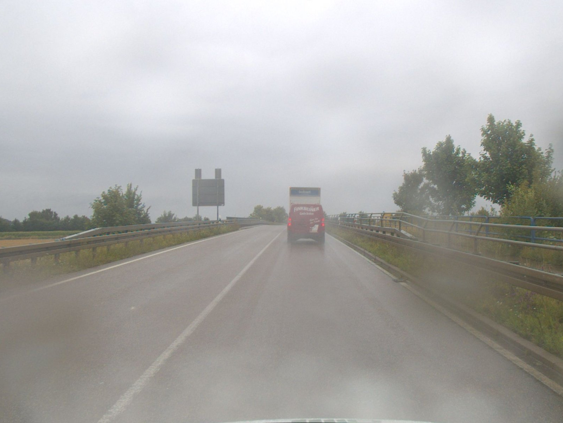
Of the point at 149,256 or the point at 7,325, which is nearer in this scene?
the point at 7,325

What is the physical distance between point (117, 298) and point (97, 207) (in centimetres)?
2685

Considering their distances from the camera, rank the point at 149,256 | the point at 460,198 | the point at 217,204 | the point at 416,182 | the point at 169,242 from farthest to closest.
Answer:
the point at 416,182
the point at 217,204
the point at 460,198
the point at 169,242
the point at 149,256

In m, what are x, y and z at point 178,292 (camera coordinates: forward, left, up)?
(10.71, 1.92, -1.43)

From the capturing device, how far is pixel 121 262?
16.7m

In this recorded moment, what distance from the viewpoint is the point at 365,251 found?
21.6 m

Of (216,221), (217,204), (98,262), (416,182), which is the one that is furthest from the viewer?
(416,182)

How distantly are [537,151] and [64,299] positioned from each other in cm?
2393

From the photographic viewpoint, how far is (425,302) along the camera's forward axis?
31.2ft

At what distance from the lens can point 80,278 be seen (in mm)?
12837

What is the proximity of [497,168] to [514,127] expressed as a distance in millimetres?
2001

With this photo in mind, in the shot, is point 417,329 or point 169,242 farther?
point 169,242

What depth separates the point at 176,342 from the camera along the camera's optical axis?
6.66m

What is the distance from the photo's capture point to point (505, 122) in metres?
27.0

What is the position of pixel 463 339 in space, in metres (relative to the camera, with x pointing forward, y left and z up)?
(6.85, -2.23, -1.49)

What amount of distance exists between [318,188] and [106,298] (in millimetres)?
36610

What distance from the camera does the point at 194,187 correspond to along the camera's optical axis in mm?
53508

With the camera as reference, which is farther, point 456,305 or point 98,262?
point 98,262

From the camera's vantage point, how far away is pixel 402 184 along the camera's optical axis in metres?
58.9

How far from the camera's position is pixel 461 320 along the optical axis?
315 inches

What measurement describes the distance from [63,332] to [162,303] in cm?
233

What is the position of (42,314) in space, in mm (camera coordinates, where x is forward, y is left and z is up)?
(8382, 3444, -1411)

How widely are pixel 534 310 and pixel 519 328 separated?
0.84 metres
